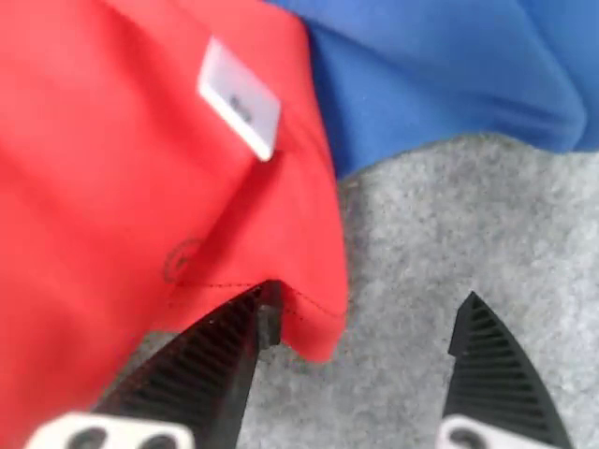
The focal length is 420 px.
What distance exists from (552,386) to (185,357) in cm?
11.6

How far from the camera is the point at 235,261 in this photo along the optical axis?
0.120 meters

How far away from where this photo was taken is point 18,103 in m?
0.098

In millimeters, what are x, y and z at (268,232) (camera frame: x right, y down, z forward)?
(-11, 2, 117)

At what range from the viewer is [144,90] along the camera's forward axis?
10.2 cm

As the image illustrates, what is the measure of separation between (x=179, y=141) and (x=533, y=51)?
3.58 inches

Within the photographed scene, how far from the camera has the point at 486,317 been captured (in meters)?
0.104

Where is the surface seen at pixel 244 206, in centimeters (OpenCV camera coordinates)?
(-1.8, -0.5, 11.6)

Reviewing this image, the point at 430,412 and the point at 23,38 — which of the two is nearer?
the point at 23,38

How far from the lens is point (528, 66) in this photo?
106 millimetres

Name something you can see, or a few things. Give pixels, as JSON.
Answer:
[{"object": "white label", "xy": [240, 110]}]

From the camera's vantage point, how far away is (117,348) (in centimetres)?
11.8

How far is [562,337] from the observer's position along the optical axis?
131mm

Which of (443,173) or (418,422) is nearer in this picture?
(443,173)

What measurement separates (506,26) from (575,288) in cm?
7.8

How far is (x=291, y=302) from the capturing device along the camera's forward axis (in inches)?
4.76
